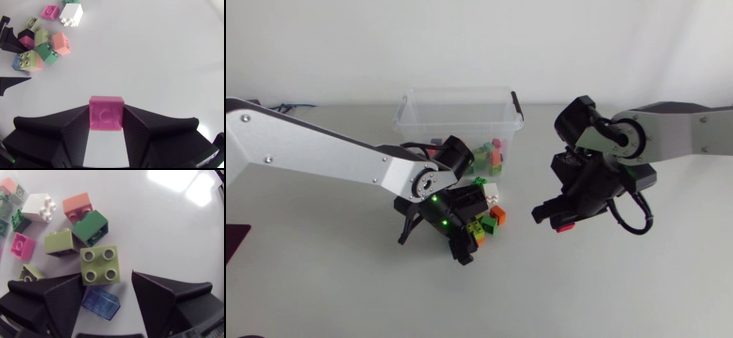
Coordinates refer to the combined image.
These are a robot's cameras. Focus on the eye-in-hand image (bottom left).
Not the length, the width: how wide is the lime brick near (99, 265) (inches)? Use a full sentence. Edge to edge, the lime brick near (99, 265) spans 1.2 inches.
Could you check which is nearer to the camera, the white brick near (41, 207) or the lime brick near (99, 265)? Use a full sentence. Between the white brick near (41, 207) and the lime brick near (99, 265), the one that comes first in depth is the lime brick.
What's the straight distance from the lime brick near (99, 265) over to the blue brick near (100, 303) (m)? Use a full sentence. The lime brick near (99, 265) and the blue brick near (100, 303) are 0.036 meters apart.
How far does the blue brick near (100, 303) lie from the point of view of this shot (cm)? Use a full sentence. The depth of the blue brick near (100, 303) is 8.4 centimeters.
